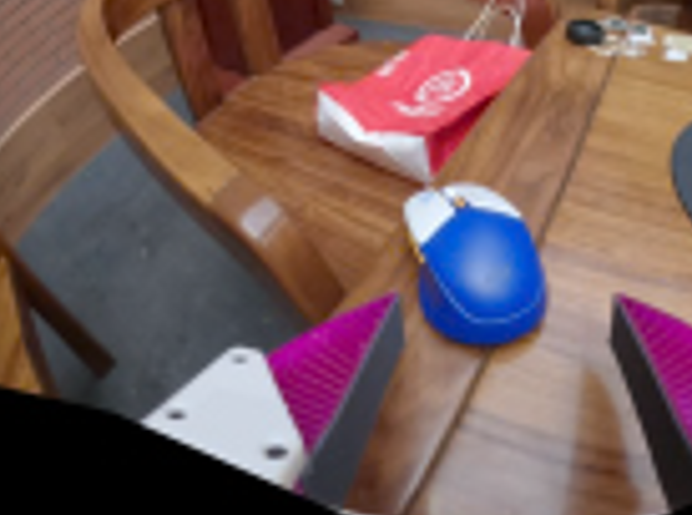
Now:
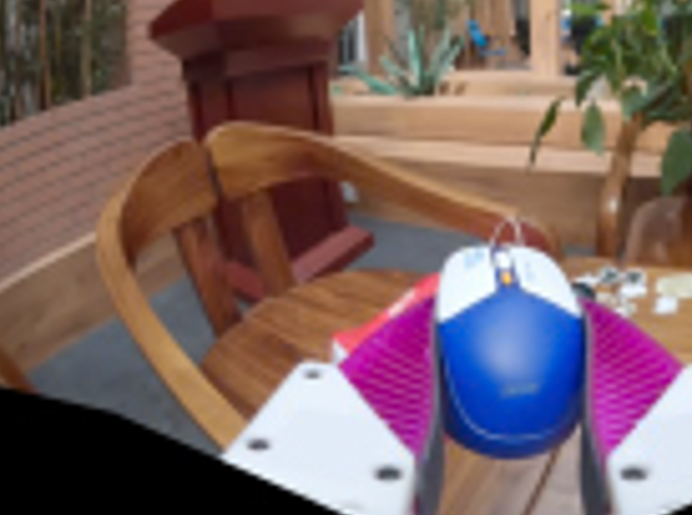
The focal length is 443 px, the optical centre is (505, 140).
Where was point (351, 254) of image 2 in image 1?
[337, 43]
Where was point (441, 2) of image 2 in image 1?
out of view
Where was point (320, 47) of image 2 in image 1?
out of view
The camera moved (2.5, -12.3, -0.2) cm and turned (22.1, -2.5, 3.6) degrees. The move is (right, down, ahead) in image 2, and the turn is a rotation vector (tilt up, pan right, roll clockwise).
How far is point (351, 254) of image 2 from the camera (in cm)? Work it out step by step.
In image 1: (337, 43)
Lens distortion: too large to triangulate
Depth by eye ~ 161.5 cm
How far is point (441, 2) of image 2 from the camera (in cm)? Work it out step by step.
In image 1: out of view, so can't triangulate
Depth by eye ~ 594.4 cm
